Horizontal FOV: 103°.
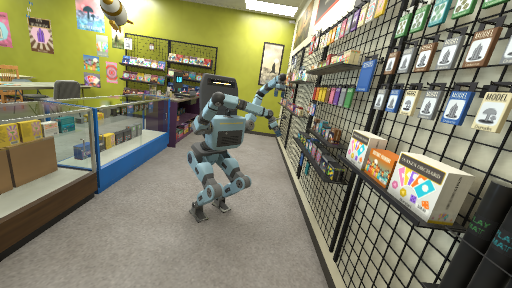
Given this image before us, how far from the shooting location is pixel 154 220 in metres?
2.043

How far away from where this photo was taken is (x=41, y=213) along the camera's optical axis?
5.390 ft

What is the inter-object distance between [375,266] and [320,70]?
5.448 ft

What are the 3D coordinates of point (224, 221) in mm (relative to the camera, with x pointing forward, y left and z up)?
(2184, 333, -819)

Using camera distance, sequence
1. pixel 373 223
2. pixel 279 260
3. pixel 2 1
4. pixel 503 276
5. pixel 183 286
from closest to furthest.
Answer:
pixel 503 276 → pixel 373 223 → pixel 183 286 → pixel 279 260 → pixel 2 1

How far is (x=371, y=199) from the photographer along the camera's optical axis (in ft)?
4.073

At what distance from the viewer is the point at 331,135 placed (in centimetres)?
164.8

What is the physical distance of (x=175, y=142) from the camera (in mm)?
4081

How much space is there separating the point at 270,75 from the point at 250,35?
1.157 m

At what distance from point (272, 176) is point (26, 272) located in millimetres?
2788

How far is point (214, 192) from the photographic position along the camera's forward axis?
71.73 inches

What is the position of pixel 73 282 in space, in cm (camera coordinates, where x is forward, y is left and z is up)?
(136.7, 120.8, -91.7)

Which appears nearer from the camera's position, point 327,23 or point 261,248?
point 261,248

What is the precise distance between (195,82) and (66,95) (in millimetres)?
2854

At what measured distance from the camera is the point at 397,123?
43.81 inches

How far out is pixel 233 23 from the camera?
5442 millimetres

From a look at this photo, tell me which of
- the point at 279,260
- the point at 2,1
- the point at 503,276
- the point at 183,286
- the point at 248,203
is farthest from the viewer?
the point at 2,1

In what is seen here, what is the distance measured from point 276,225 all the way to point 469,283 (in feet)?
5.815

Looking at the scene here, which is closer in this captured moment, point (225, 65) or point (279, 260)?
point (279, 260)

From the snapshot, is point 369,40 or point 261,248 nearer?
point 369,40

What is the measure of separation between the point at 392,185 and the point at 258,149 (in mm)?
4007

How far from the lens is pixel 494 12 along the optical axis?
0.715m

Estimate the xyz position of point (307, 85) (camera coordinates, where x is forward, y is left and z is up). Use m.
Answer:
(3.128, -0.780, 0.886)
